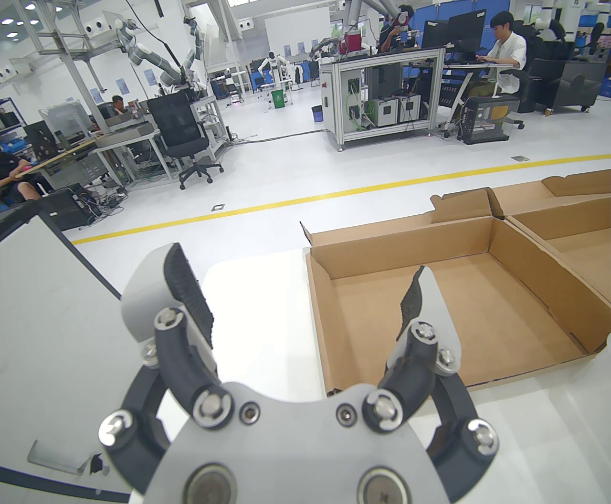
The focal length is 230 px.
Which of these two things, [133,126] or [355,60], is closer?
[355,60]

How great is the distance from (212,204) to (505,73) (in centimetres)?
373.9

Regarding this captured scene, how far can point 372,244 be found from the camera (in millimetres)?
383

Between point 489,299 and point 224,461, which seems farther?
point 489,299

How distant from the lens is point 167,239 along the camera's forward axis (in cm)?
213.7

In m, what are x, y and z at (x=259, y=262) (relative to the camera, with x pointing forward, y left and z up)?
(0.485, 0.081, -0.016)

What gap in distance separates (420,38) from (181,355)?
172.94 inches

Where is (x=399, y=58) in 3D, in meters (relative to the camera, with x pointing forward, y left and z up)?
(2.434, -1.146, 2.214)

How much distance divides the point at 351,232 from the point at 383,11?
3.53m

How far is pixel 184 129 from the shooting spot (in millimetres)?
2866

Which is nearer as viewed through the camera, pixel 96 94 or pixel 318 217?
pixel 318 217

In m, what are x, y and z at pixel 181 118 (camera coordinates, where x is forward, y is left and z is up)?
(2.812, 1.484, 1.737)

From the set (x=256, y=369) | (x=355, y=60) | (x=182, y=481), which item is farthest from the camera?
(x=355, y=60)

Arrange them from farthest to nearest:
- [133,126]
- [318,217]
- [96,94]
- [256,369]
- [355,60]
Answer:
[96,94] > [133,126] > [355,60] > [318,217] > [256,369]

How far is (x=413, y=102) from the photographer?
2797 mm

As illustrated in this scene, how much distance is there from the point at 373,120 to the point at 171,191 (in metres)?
2.87

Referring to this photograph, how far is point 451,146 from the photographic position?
100.29 inches

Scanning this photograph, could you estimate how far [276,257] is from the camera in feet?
1.62

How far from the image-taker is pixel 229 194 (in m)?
2.61

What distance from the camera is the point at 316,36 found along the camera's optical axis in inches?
195.07

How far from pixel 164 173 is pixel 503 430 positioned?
4.44 meters

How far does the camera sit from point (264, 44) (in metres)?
5.37

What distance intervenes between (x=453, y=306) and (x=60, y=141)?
4549 mm
